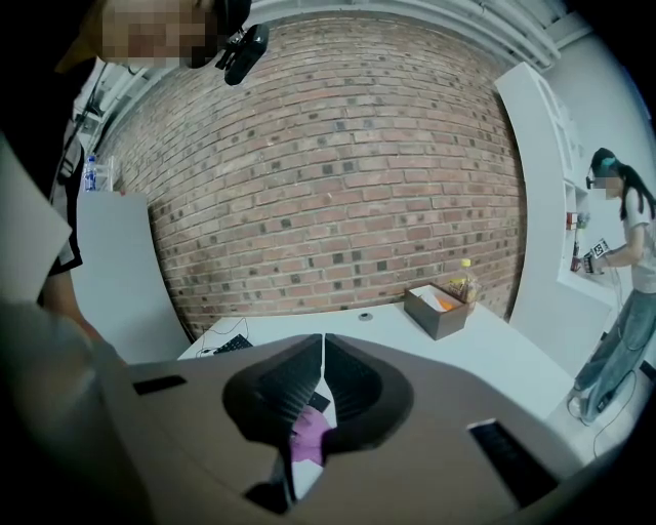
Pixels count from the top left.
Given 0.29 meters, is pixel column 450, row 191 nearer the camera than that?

Nope.

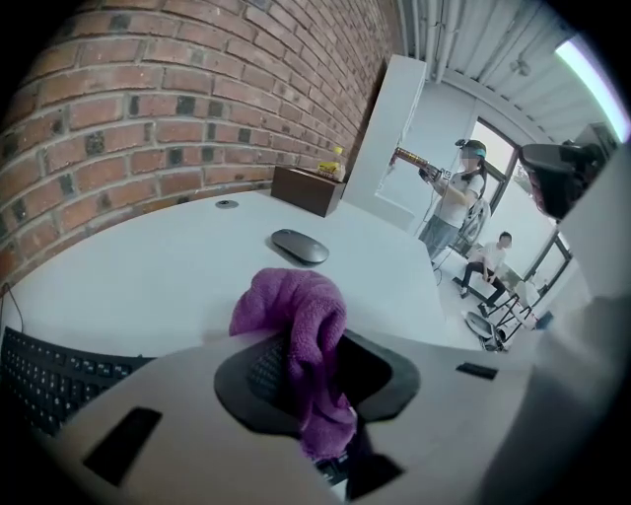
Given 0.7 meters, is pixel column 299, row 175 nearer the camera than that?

Yep.

